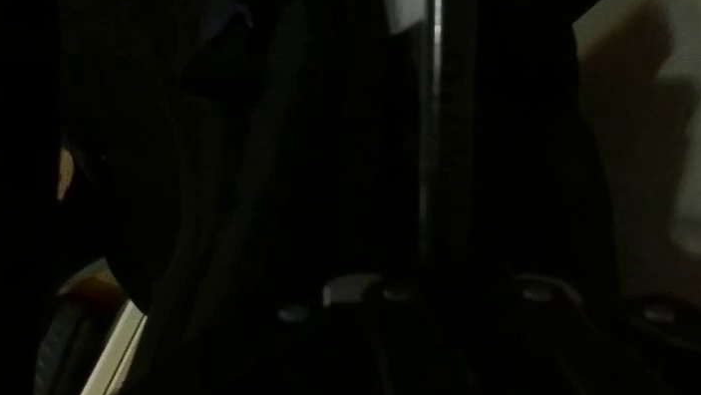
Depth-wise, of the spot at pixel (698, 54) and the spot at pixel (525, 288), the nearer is the spot at pixel (525, 288).
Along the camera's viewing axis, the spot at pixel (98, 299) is 2.20 m out.
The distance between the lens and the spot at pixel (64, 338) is 2.08 m.
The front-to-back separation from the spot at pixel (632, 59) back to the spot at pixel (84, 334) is 1.73 m.
